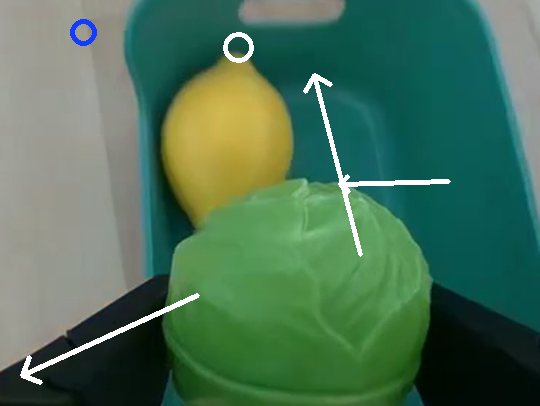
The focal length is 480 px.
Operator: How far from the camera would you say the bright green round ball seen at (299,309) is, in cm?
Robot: 7.0
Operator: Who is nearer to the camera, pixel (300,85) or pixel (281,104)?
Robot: pixel (281,104)
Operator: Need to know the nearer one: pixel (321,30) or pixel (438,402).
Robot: pixel (438,402)
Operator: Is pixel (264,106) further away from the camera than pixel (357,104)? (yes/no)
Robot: No
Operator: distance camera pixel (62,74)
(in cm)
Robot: 18.3
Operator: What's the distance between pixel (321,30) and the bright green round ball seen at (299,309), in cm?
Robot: 12.2
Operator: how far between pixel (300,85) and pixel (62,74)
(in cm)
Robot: 9.3
